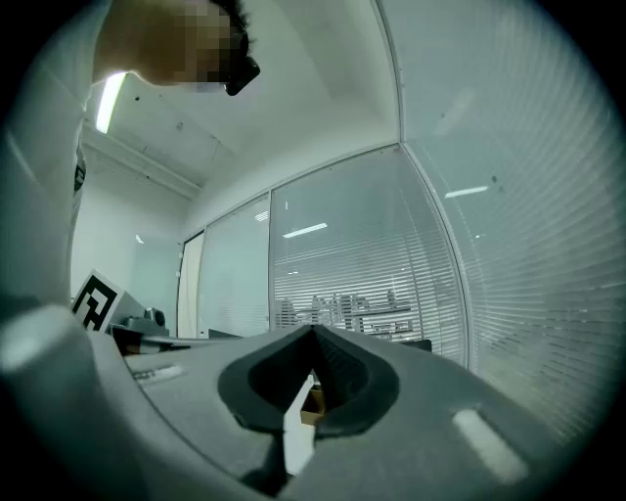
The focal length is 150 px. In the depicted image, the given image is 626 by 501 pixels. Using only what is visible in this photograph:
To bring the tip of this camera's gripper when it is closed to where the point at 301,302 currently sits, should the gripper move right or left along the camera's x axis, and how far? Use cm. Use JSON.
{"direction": "left", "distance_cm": 7.5}

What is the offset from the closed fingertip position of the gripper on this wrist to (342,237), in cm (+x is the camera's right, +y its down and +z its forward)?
(18.7, -12.8, 81.4)

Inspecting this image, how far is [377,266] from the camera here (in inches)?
31.24

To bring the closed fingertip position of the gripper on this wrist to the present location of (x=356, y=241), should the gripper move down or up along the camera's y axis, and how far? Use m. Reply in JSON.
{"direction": "up", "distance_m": 0.101}

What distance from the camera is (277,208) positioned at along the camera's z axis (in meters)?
1.200

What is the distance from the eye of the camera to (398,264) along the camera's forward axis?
2.456 ft

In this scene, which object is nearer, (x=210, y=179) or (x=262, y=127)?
(x=262, y=127)

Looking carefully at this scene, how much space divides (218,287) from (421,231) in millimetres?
1679

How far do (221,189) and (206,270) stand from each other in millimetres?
1087

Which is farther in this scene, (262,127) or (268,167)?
(262,127)

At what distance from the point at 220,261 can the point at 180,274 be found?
1122mm

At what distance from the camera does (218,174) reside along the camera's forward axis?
189.6cm

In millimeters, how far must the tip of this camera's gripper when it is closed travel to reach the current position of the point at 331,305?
787

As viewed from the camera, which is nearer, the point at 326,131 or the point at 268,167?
the point at 326,131

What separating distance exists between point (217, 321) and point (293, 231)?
1.094 metres

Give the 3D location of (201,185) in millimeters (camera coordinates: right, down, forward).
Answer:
(-1951, -1094, 2036)

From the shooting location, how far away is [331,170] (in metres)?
1.099

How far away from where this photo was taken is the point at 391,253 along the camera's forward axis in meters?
0.778

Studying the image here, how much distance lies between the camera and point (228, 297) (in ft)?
3.773

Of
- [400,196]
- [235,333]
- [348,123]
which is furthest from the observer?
[348,123]

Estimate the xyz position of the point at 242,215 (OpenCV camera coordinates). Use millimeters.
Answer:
(-731, -336, 1373)

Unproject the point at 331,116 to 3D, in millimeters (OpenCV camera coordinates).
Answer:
(181, -1453, 1286)

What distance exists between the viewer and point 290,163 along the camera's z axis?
128.3 centimetres

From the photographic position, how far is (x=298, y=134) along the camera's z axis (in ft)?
4.551

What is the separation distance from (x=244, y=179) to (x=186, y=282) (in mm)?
1528

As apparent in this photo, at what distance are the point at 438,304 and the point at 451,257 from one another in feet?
0.857

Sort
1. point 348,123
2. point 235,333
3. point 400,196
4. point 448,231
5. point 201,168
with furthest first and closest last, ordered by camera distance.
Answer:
1. point 201,168
2. point 348,123
3. point 235,333
4. point 400,196
5. point 448,231
